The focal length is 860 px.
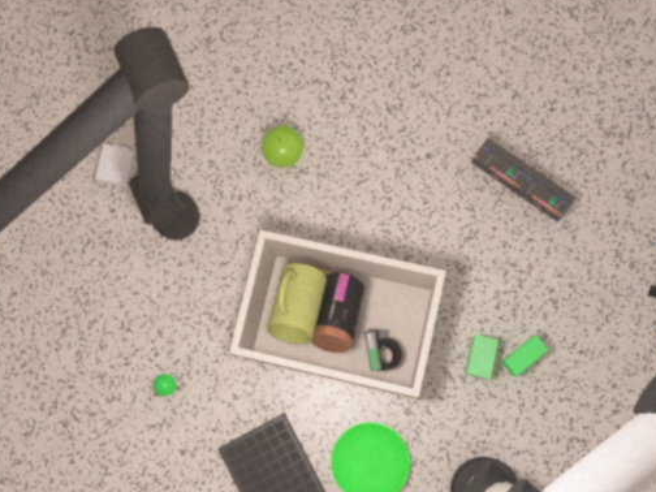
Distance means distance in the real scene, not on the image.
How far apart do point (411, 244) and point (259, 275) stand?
295 millimetres

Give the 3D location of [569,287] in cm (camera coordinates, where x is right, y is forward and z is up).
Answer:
(41.9, 150.2, -7.1)

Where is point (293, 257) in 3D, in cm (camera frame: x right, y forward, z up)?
(-6.0, 150.3, -1.9)

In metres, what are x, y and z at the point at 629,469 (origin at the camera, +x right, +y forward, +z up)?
(0.335, 0.957, -0.248)

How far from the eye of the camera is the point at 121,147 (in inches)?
61.53

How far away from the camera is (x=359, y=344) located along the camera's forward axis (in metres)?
1.500

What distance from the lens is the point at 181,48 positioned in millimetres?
1622

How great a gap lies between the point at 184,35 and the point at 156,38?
0.672m

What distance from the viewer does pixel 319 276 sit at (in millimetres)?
1362

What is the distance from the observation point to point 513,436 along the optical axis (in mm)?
1460

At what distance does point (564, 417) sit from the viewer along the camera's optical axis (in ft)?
4.795

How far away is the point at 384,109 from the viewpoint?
1.579 m

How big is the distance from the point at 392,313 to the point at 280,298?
282 millimetres

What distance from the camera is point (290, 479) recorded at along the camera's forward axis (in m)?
1.450

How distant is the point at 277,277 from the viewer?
5.017 ft
